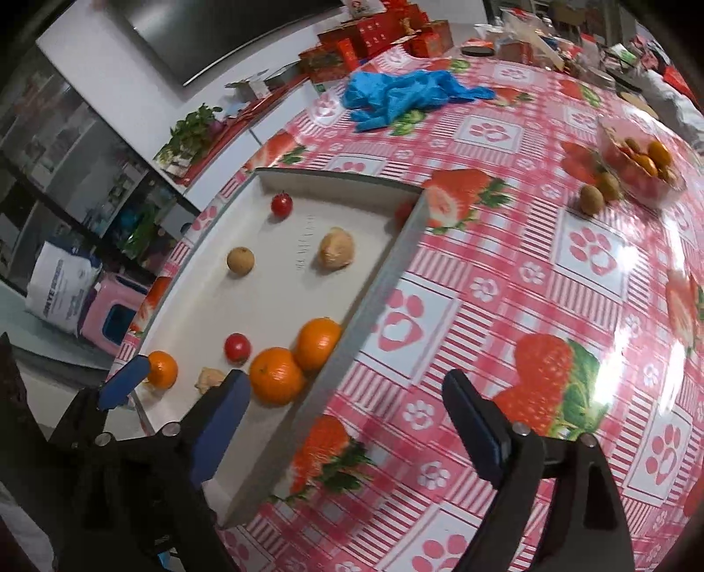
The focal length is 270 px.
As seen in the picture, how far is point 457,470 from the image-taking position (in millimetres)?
128

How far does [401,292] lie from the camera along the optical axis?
7.57 inches

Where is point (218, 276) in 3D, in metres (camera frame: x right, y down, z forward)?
(-0.138, -0.027, 0.273)

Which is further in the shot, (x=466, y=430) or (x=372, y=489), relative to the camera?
(x=372, y=489)

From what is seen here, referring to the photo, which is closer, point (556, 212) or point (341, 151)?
point (556, 212)

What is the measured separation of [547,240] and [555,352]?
8.8 cm

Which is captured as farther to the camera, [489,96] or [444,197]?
[489,96]

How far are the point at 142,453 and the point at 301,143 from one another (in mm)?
378

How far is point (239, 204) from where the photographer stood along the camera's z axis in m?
0.279

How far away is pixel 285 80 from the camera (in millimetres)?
1339

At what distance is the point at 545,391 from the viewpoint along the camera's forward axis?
12.6 cm

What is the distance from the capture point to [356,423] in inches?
6.46

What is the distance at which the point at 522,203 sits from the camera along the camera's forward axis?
18.3cm

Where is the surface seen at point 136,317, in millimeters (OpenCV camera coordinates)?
(-251, 20, 256)

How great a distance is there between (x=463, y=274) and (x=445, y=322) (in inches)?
1.52

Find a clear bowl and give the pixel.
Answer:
[640,162]

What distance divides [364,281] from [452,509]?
0.562ft

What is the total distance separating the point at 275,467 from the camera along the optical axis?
0.492ft
